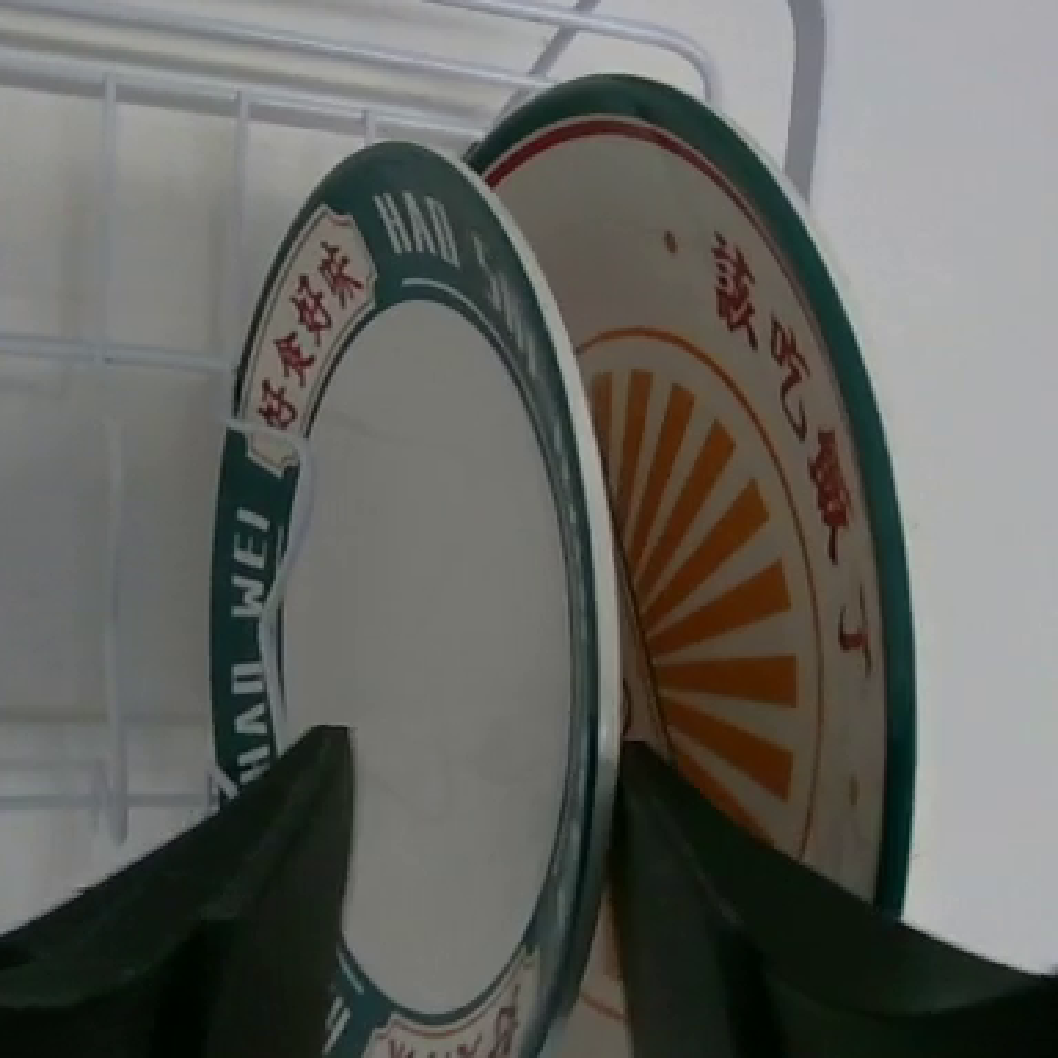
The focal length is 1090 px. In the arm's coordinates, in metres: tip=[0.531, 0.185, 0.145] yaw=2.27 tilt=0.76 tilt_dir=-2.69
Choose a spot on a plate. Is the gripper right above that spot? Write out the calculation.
Plate: pixel (417, 577)
Spot straight below the gripper: (412, 696)
Gap right in the picture ≈ 0.002 m
Gap up in the picture ≈ 0.021 m
Picture right, in the arm's axes = (cos(yaw), sin(yaw)) = (cos(2.27), sin(2.27)) = (-0.644, 0.765)
Picture up, in the arm's axes = (-sin(yaw), cos(yaw)) = (-0.765, -0.644)
Move = gap right × picture right + gap up × picture up = 0.002 × (-0.644, 0.765) + 0.021 × (-0.765, -0.644) = (-0.017, -0.012) m
Target = tip + move = (0.531, 0.185) + (-0.017, -0.012) = (0.514, 0.173) m
Length of the move = √((-0.017)² + (-0.012)²) = 0.021 m
Lined up (within 0.02 m)? 0.021 ≥ 0.02, so no
